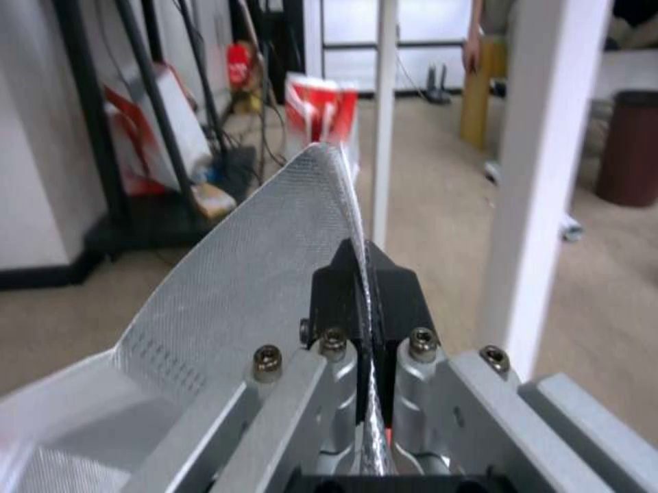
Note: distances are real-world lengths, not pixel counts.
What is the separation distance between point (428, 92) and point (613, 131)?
1754 mm

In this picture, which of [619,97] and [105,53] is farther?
[619,97]

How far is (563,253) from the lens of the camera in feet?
3.117

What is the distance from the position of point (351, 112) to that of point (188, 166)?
1.993 ft

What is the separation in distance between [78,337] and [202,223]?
36.0 centimetres

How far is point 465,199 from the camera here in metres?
1.245

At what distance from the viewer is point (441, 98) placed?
265.6 centimetres

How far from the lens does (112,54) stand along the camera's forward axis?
3.351ft

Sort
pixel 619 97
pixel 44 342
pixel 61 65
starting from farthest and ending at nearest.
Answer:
pixel 619 97 → pixel 61 65 → pixel 44 342

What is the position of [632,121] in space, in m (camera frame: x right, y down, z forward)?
(1.040, -0.337, 1.128)

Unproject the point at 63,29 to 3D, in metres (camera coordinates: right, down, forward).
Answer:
(-0.632, -0.399, 0.788)

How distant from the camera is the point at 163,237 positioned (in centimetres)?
93.4

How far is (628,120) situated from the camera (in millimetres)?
1136

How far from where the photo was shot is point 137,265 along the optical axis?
37.70 inches

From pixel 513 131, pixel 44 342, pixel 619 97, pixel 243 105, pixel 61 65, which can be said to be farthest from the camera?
pixel 243 105

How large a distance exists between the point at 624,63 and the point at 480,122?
614mm

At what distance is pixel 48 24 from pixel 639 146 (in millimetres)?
1793

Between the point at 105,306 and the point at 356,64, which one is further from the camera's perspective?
the point at 356,64

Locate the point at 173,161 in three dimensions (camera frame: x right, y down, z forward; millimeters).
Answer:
(-431, -189, 926)

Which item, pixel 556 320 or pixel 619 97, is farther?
pixel 619 97

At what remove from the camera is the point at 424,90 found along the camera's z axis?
281.7 centimetres

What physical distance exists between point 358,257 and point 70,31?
998 mm

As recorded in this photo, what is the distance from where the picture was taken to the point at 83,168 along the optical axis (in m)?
0.946
